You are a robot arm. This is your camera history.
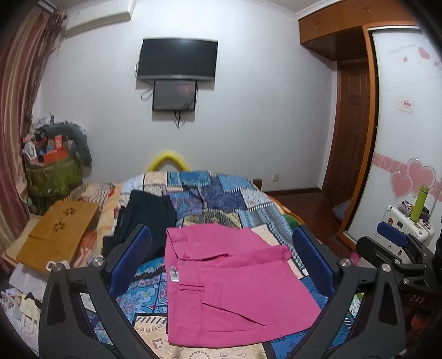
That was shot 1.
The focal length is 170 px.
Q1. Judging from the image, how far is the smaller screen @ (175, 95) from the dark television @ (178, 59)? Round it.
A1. 0.4 m

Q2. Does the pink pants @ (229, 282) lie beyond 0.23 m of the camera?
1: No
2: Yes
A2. 2

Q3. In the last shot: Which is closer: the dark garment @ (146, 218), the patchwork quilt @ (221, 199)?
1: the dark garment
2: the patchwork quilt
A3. 1

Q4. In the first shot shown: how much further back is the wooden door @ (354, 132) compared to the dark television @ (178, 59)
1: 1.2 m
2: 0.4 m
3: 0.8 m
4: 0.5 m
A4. 2

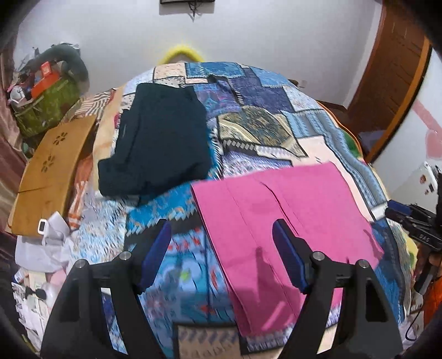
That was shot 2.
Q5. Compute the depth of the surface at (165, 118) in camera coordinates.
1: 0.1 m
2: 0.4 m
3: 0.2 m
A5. 2

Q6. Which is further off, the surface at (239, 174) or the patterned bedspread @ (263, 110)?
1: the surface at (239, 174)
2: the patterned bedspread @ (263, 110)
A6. 2

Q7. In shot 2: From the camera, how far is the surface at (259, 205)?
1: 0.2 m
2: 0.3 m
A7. 1

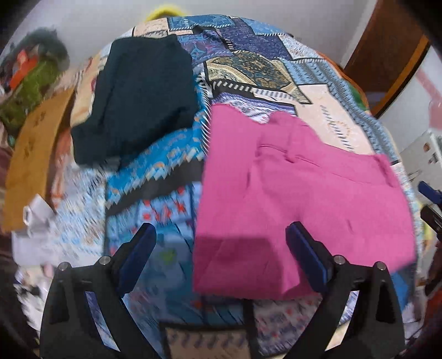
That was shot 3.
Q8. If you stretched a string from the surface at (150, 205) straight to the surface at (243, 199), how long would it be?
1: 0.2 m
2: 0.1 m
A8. 2

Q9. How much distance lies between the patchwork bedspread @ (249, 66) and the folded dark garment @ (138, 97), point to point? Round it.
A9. 0.2 m

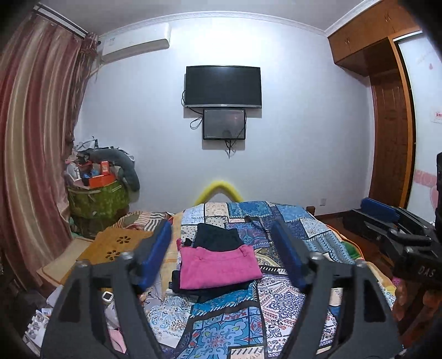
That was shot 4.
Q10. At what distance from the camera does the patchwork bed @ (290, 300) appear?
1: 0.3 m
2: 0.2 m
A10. 1

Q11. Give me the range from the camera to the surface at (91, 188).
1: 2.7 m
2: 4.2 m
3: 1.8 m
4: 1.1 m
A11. 4

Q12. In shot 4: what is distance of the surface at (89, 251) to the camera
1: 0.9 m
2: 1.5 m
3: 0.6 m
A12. 3

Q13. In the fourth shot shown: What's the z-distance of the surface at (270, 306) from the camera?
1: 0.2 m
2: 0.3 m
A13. 2

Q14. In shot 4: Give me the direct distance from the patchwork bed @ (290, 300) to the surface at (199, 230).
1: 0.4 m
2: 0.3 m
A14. 1

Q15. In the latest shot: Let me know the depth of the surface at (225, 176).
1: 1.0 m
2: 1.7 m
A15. 2

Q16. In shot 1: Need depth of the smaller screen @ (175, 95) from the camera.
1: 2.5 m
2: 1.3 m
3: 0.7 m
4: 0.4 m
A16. 2

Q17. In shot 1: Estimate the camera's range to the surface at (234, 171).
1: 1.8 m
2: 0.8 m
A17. 1

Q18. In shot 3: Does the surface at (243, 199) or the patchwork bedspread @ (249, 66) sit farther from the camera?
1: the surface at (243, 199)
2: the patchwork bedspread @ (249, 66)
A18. 2

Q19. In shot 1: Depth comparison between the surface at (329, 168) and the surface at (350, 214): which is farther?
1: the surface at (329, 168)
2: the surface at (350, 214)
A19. 1

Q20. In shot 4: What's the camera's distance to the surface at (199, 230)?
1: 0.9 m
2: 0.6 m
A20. 2

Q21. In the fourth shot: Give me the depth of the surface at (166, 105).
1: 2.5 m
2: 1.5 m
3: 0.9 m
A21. 2

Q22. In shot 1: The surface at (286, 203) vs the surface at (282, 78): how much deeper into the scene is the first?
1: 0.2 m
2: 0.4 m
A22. 2

